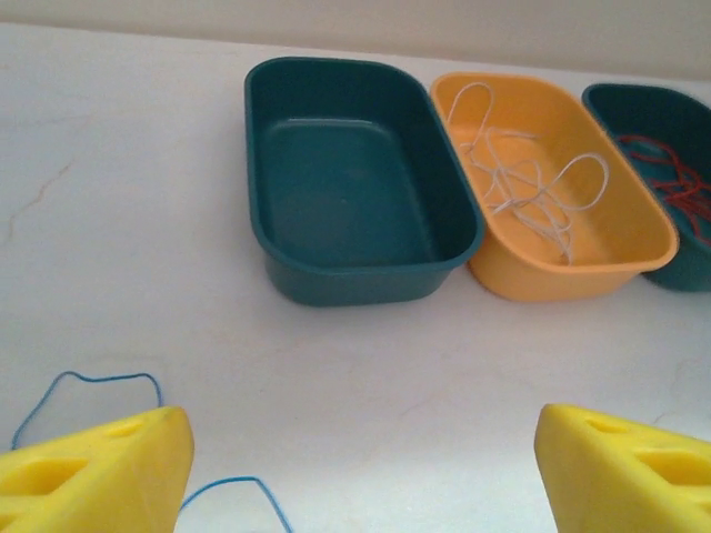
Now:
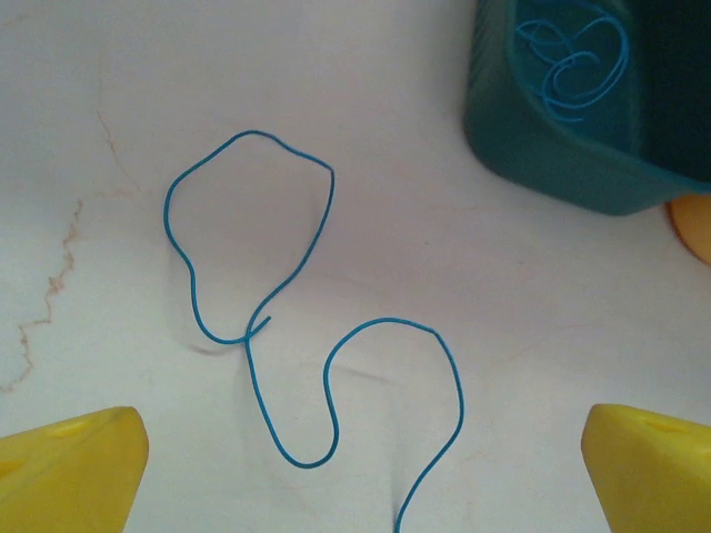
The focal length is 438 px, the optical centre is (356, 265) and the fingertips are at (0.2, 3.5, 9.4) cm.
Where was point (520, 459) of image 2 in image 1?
out of view
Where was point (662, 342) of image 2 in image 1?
[502, 385]
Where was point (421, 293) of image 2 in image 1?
[264, 438]
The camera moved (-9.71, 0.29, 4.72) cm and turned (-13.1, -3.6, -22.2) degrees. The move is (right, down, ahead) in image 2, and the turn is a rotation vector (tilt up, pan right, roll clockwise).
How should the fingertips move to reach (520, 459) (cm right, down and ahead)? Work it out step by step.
Match in image 1: out of view, so can't triangulate
Depth ~ 22.3 cm
Right of the camera ~ 8.5 cm
Down from the camera ~ 9.9 cm
From the fingertips = (right, down, depth) - fingertips = (8.5, 9.9, 22.3) - (0.2, 3.5, 9.4) = (8.3, 6.4, 12.9) cm
Is that point where the fingertips would close? no
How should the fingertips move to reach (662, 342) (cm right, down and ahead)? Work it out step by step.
Match in image 1: (502, 385)
Lens distortion: small
Corrected for the turn = (502, 385) rotated by (13.1, 3.6, 22.2) degrees = (488, 335)
Parallax in x = 488 - 662 = -174 px
Pixels from centre = 488 - 356 = 132 px
Depth = (focal length * move right - pixels from centre * move ahead) / parallax = (438 * (-9.71) - 132 * 4.72) / (-174) = (-4252.98 - 623.04) / (-174) = -4876.02 / (-174) = 28.0 cm
Right of the camera ~ 19.9 cm
Down from the camera ~ 5.0 cm
From the fingertips = (right, down, depth) - fingertips = (19.9, 5.0, 28.0) - (0.2, 3.5, 9.4) = (19.7, 1.5, 18.6) cm
Is that point where the fingertips would close? no
